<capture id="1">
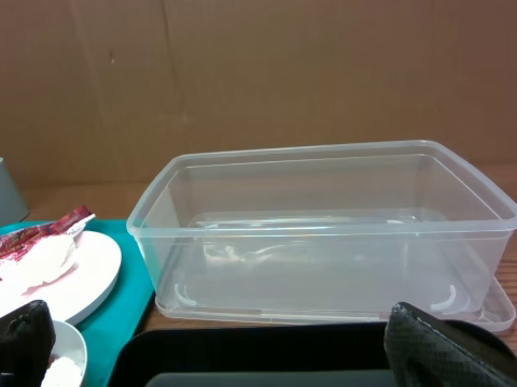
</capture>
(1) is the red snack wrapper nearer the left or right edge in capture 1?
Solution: Left.
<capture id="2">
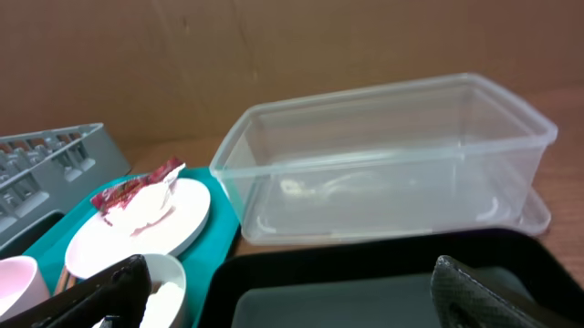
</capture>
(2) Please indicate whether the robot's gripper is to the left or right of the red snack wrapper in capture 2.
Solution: Right.
